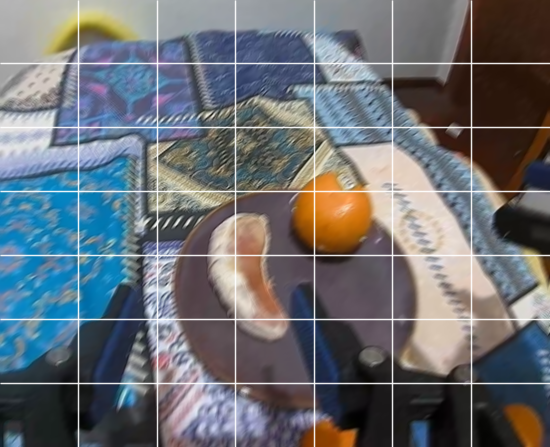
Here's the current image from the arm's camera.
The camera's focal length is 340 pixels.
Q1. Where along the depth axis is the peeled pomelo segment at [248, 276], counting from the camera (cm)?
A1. roughly 24.3 centimeters

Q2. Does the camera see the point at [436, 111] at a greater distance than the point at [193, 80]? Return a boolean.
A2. true

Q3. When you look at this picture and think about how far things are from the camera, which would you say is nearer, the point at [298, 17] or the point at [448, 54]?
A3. the point at [298, 17]

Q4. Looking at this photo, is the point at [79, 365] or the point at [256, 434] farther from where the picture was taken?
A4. the point at [256, 434]

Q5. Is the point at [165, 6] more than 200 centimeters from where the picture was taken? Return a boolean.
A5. false

